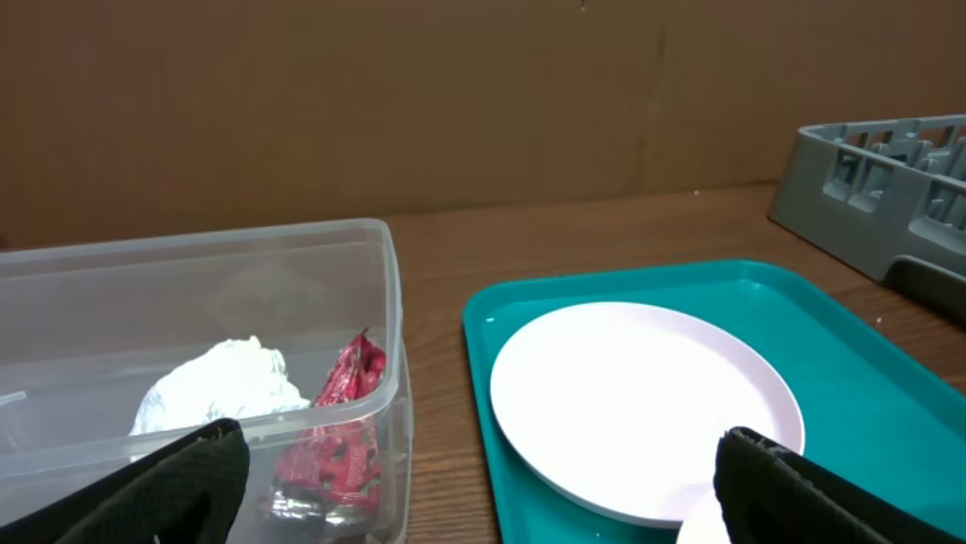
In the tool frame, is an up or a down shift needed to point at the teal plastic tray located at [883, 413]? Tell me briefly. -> Move the gripper down.
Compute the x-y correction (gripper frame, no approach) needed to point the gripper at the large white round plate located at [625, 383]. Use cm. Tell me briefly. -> The gripper should go 9.7 centimetres right and 14.3 centimetres down.
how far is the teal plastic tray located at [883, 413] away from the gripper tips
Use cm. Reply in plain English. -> Straight-line range from the fingertips to the teal plastic tray located at [883, 413]: 34.1 centimetres.
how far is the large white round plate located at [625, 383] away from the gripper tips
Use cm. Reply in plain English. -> Straight-line range from the fingertips to the large white round plate located at [625, 383]: 26.4 centimetres.
